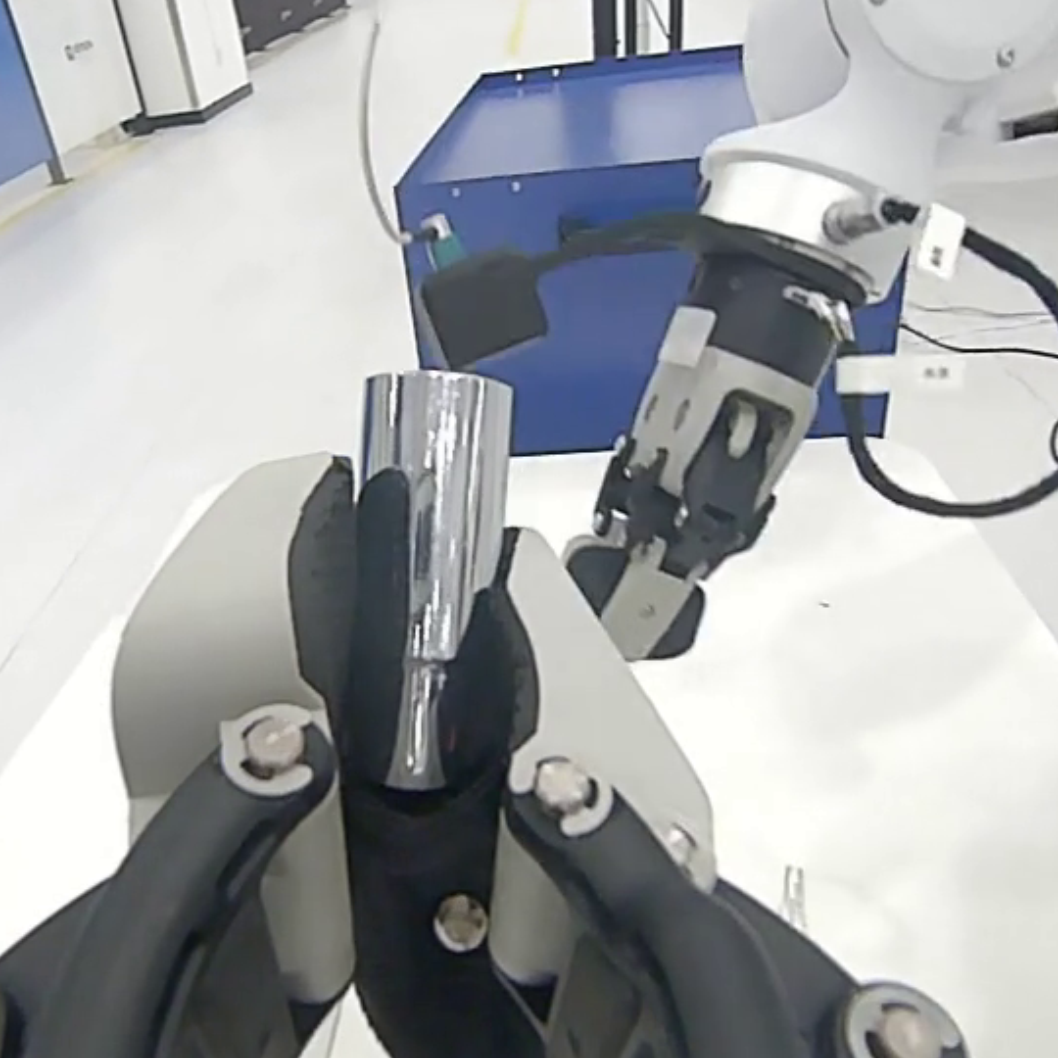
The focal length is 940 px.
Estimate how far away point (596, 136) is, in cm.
89.9
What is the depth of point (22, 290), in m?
3.672
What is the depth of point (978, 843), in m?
0.429
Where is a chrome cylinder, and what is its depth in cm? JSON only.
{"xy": [437, 428], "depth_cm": 12.0}
